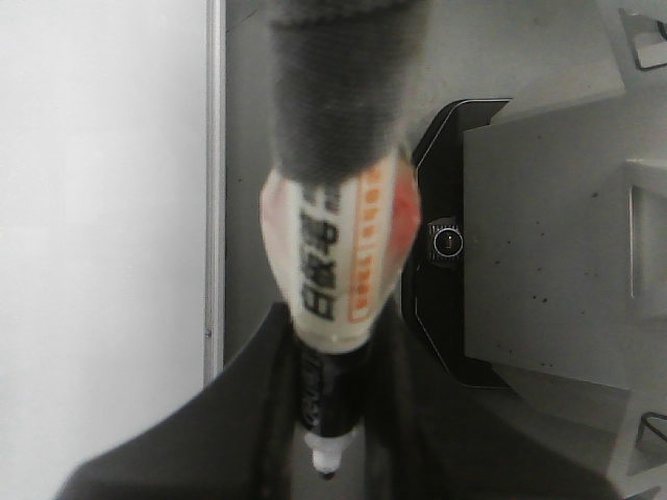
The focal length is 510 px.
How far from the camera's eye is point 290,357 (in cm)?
10.5

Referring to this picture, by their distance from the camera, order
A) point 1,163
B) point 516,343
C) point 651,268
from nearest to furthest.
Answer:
point 1,163 → point 651,268 → point 516,343

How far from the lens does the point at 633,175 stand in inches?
19.10

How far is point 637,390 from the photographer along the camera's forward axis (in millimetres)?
484

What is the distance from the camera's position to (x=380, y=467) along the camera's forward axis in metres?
0.094

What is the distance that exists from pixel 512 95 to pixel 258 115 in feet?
1.765

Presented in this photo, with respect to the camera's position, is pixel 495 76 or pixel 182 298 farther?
pixel 495 76

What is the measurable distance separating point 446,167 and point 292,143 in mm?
903

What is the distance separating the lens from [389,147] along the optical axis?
0.074m

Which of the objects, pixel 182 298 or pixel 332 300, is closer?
pixel 332 300

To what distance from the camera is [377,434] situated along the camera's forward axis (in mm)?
101

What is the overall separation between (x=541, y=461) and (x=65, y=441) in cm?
31.0

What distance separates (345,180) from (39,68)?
0.284 meters

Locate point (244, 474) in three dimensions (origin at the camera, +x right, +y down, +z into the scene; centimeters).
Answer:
(-1.0, 2.7, 5.6)

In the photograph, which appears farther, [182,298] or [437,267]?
[437,267]

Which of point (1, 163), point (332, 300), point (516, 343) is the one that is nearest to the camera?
point (332, 300)

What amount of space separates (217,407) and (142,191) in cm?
29.3

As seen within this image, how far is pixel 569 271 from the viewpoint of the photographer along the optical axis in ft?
1.915

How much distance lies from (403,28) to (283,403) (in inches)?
2.64

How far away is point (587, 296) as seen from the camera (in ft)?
1.819

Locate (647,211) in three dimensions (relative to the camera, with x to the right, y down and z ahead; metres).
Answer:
(0.289, -0.014, 0.475)

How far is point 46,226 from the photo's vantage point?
0.292 m

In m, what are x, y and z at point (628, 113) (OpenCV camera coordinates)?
(0.288, -0.111, 0.504)
